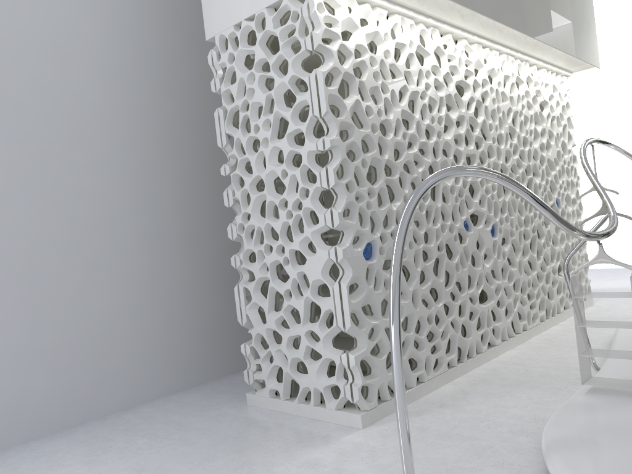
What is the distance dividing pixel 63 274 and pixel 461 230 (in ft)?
11.6

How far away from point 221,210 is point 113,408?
2.22 m

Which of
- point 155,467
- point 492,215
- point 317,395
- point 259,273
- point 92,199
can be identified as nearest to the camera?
point 155,467

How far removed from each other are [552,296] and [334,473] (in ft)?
14.2

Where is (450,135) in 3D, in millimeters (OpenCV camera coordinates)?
(1230, -930, 5014)

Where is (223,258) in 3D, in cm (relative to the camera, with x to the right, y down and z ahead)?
(-99, 23, 583)

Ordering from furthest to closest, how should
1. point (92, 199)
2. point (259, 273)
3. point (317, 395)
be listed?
point (92, 199) > point (259, 273) > point (317, 395)

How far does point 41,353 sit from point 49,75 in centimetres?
233

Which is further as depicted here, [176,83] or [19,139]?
[176,83]

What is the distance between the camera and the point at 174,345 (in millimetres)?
5332

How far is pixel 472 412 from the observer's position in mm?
3880

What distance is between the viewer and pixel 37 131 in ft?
15.0

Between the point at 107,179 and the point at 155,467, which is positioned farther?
the point at 107,179

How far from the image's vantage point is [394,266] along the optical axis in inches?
108

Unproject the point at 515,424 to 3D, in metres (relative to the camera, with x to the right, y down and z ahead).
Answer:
(1.30, 1.22, 3.58)

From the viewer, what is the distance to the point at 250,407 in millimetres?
4592

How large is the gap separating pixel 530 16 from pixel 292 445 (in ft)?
15.4

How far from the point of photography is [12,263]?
435 cm

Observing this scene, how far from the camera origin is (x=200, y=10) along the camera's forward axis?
5868 mm

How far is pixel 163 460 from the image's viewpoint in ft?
12.0

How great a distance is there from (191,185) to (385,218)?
2285mm

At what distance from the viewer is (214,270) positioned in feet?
18.8

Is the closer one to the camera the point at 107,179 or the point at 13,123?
the point at 13,123
